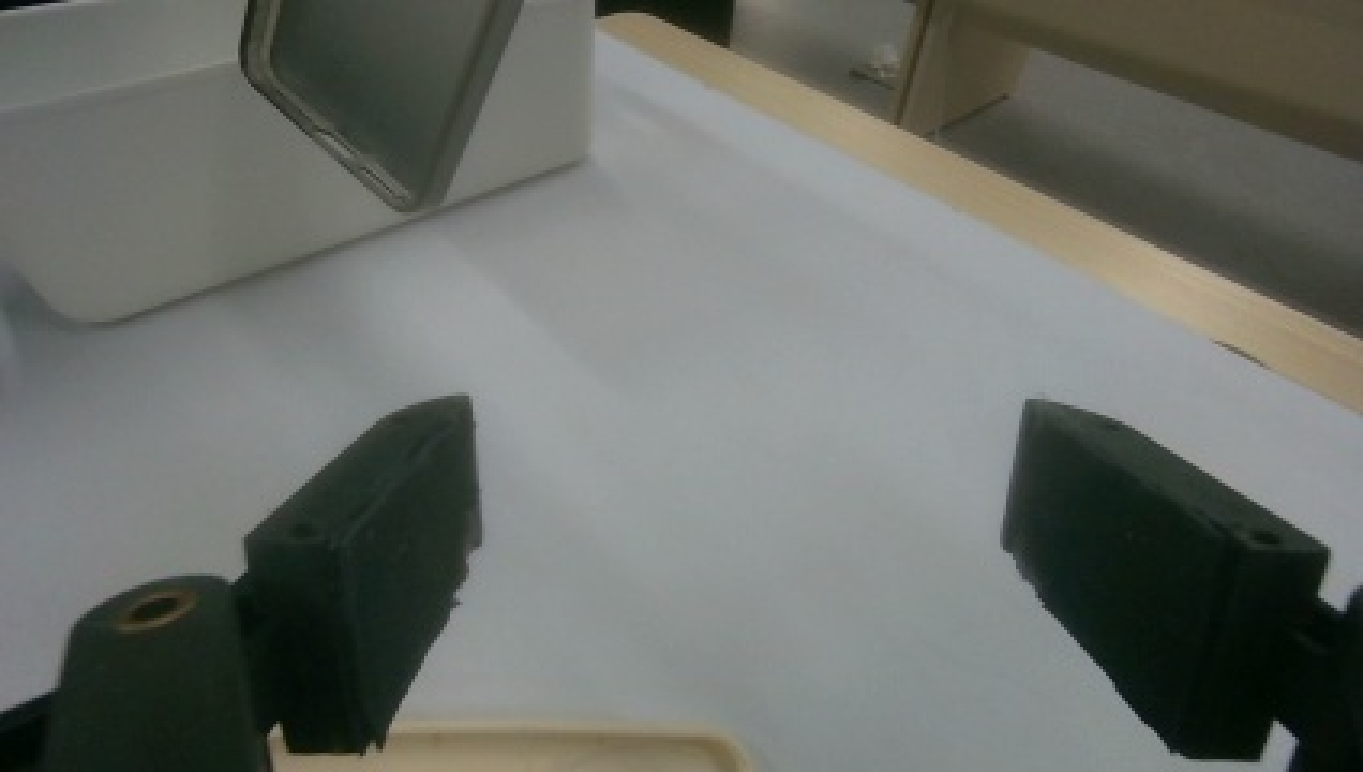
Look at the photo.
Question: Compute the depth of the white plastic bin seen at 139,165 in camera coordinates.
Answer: 0.26 meters

